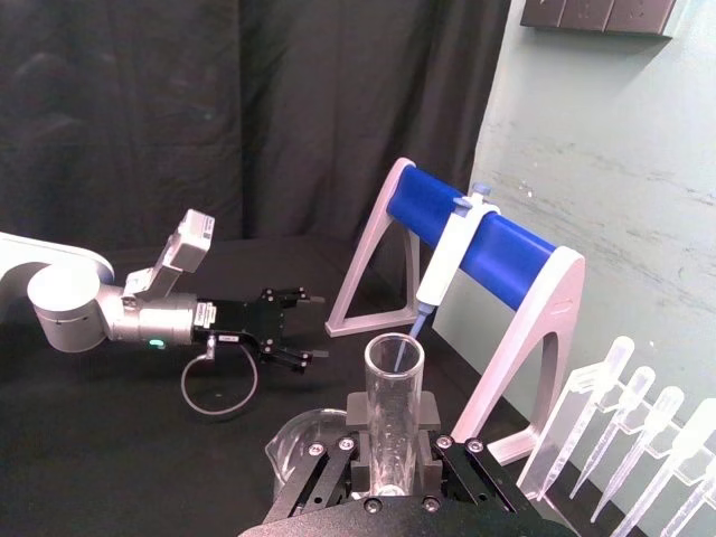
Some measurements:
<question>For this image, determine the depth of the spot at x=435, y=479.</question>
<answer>13.7 centimeters.</answer>
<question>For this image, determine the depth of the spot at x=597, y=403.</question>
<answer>36.3 centimeters.</answer>
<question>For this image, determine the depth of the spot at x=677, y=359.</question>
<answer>68.1 centimeters.</answer>
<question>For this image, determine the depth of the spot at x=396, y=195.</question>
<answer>59.3 centimeters.</answer>
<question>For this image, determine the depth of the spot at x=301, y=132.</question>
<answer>85.8 centimeters.</answer>
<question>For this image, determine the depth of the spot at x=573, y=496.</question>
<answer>46.9 centimeters.</answer>
